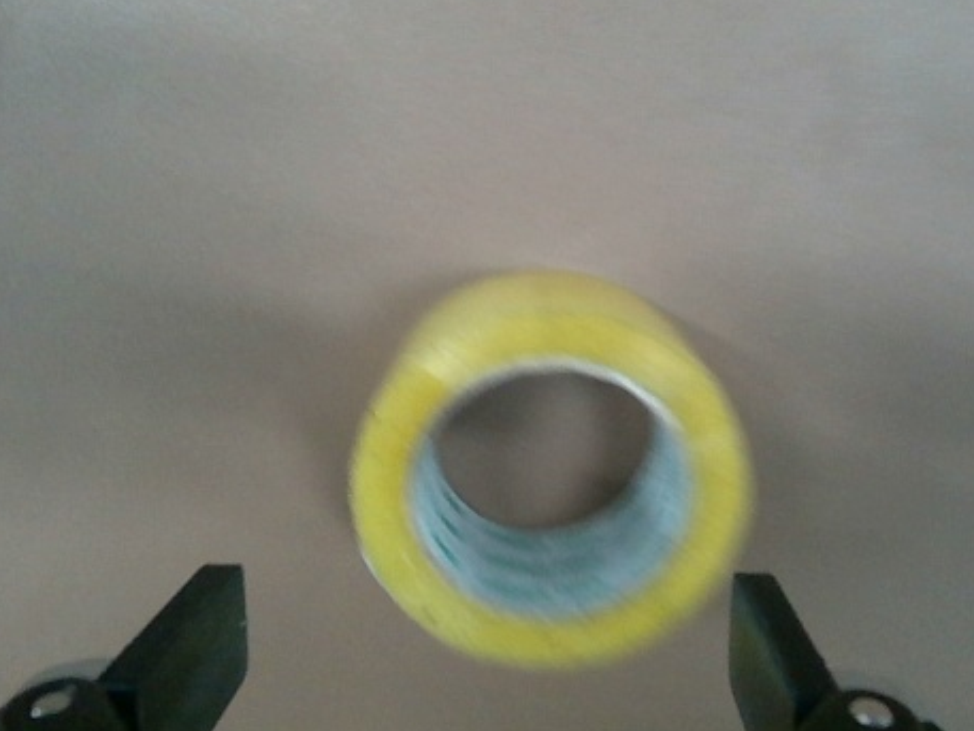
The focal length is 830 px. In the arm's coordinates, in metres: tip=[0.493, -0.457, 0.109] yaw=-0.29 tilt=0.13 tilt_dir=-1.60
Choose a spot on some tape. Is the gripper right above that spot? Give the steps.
Tape: pixel (555, 465)
Where the gripper would land: (498, 422)
Gap right in the image ≈ 0.018 m
Gap up in the image ≈ -0.016 m
Image right, in the arm's axes = (cos(yaw), sin(yaw)) = (cos(-0.29), sin(-0.29)) = (0.958, -0.286)
Image up, in the arm's axes = (-sin(yaw), cos(yaw)) = (0.286, 0.958)
Move = gap right × image right + gap up × image up = 0.018 × (0.958, -0.286) + (-0.016) × (0.286, 0.958) = (0.013, -0.020) m
Goal = tip + move = (0.493, -0.457) + (0.013, -0.020) = (0.506, -0.477) m
Length of the move = √(0.013² + (-0.020)²) = 0.024 m
Lined up (within 0.02 m)? 0.024 ≥ 0.02, so no
